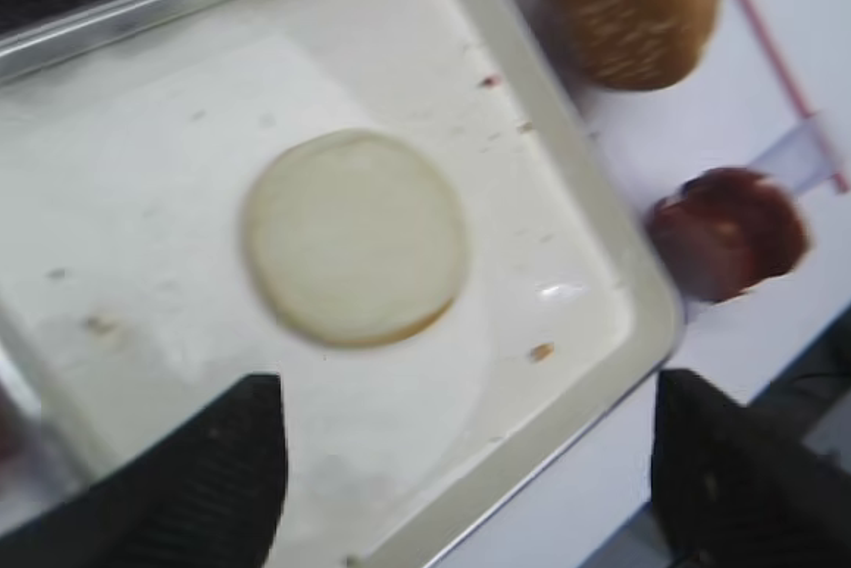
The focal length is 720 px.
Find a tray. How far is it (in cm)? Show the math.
Location: (133, 146)
Edges: (59, 428), (578, 128)
Apparent size = √((578 − 59)² + (428 − 128)²) = 599 px
Physical size ≈ 24.3 cm
Depth = focal length × physical size ÷ apparent size = 720 × 24.3 ÷ 599 = 29.2 cm
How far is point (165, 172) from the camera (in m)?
0.275
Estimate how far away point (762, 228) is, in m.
0.332
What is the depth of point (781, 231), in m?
0.335
